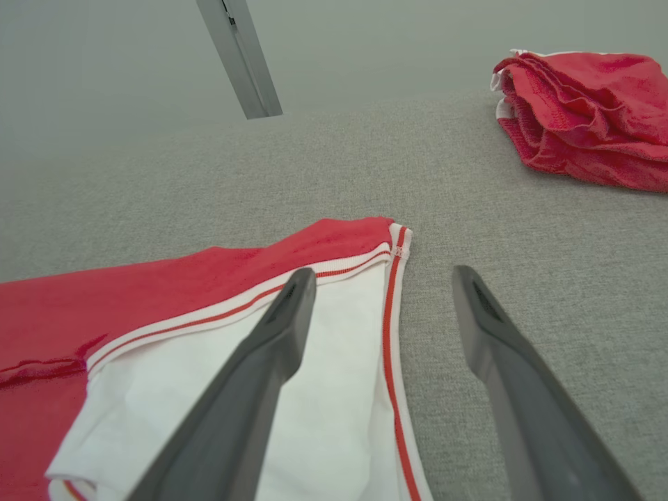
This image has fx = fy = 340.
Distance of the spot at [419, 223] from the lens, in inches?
approximately 8.6in

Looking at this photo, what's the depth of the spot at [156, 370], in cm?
approximately 17.0cm

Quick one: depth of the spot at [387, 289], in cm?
approximately 17.9cm

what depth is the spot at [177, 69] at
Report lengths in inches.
approximately 25.9in

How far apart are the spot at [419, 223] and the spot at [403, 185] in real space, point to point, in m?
approximately 0.042m

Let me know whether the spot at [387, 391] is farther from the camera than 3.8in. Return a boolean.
true

